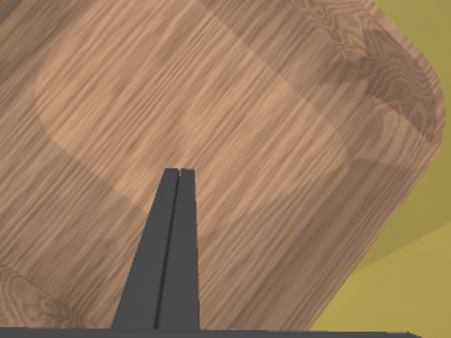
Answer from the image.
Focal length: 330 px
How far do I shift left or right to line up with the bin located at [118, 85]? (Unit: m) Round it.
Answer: left: 0.05 metres
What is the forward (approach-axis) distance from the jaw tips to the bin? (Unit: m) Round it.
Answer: around 0.08 metres
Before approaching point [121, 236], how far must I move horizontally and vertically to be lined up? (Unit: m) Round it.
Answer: left: 0.04 metres, then down: 0.08 metres
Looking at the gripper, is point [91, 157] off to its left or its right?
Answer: left
